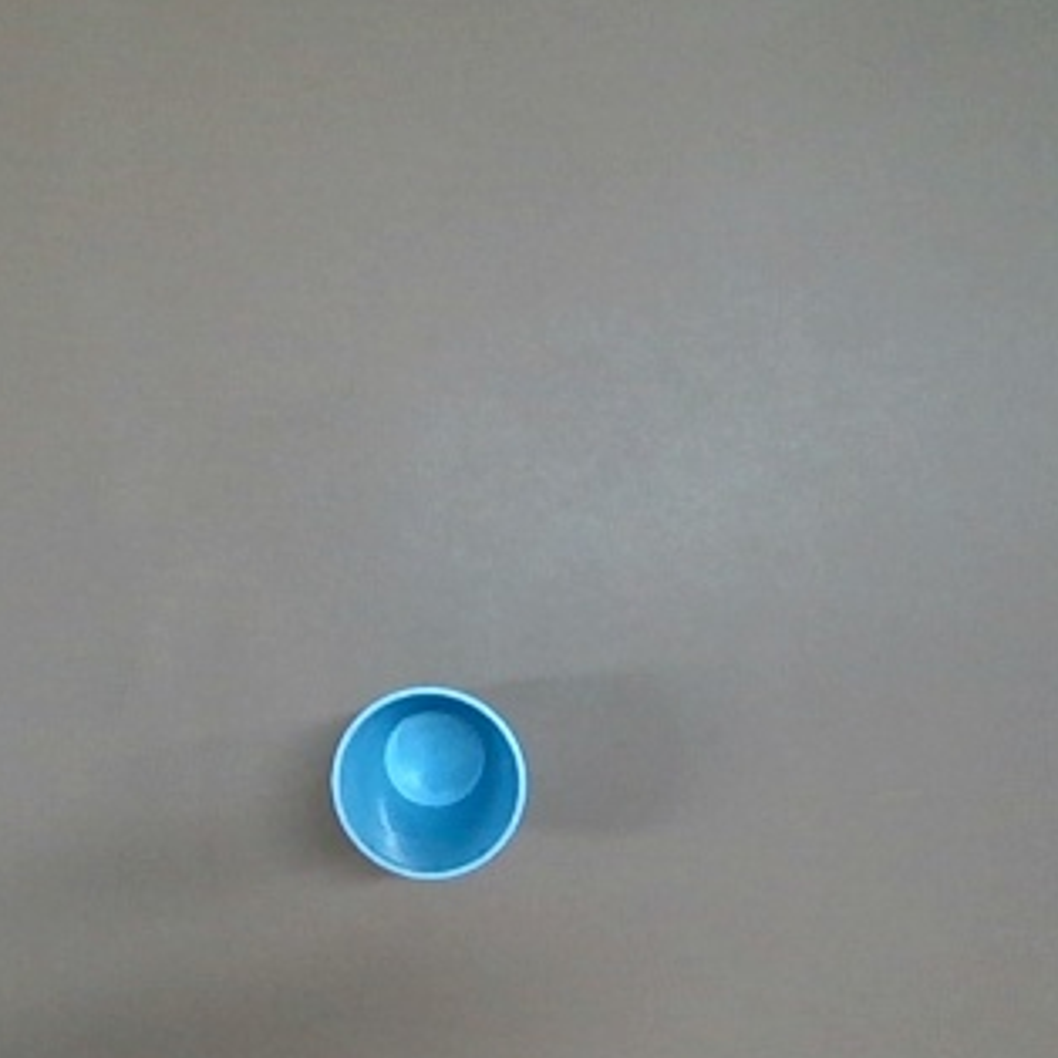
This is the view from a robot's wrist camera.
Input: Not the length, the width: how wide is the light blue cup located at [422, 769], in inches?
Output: 3.5 in
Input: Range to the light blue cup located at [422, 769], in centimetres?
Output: 61.9 cm
